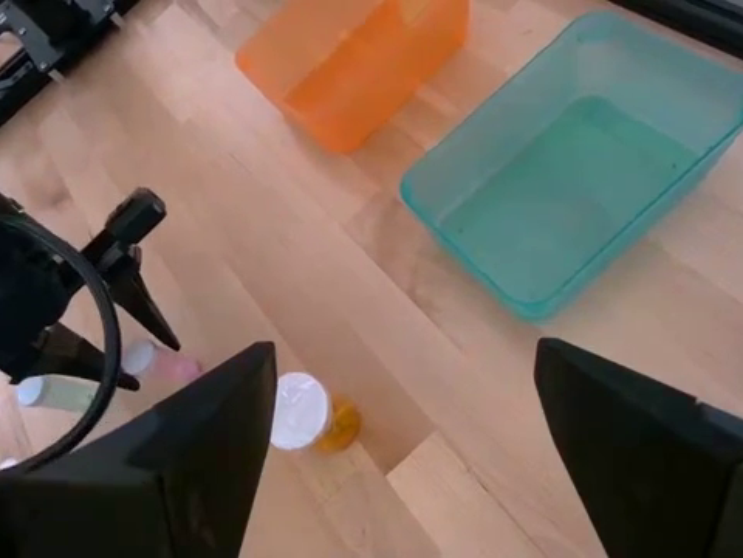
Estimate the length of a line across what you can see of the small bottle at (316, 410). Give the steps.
Physical size ≈ 3.9 cm
Opposite edges: (315, 448), (318, 380)
Apparent size = sqrt((318 - 315)^2 + (448 - 380)^2) = 68 px
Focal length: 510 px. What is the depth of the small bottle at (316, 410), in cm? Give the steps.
Distance from the camera = focal length * physical size / apparent size = 510 * 3.9 / 68 = 29.2 cm
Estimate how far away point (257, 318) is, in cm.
41.7
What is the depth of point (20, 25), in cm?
68.1
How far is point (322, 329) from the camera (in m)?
0.39
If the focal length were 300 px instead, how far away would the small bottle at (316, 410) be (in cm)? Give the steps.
Distance from the camera = focal length * physical size / apparent size = 300 * 3.9 / 68 = 17.2 cm
